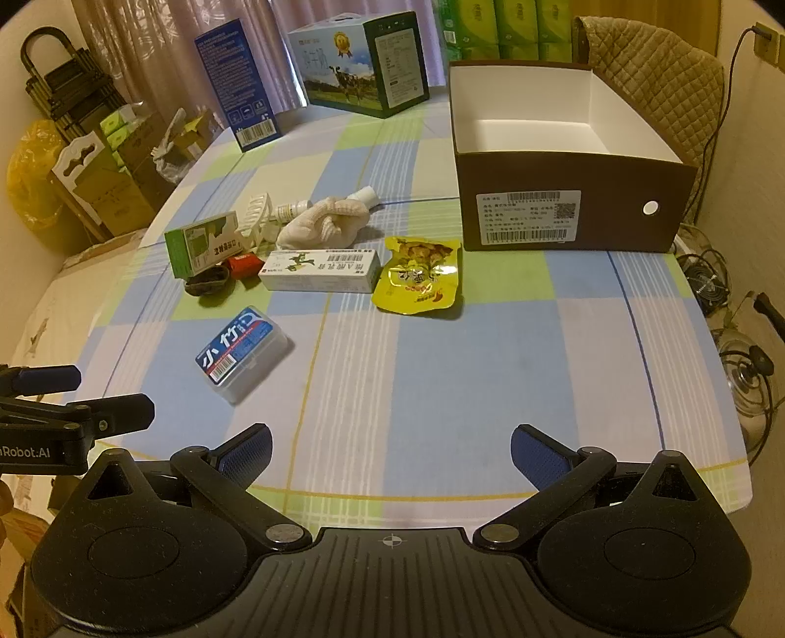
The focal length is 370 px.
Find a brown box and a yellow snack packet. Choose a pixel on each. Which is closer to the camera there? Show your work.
Brown box: at (560, 162), depth ≈ 27.0 cm
Yellow snack packet: at (421, 278), depth ≈ 34.9 cm
Comparison: 27.0 < 34.9
Closer: brown box
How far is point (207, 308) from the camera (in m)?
0.41
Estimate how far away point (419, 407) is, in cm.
29.0
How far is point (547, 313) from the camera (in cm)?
31.6
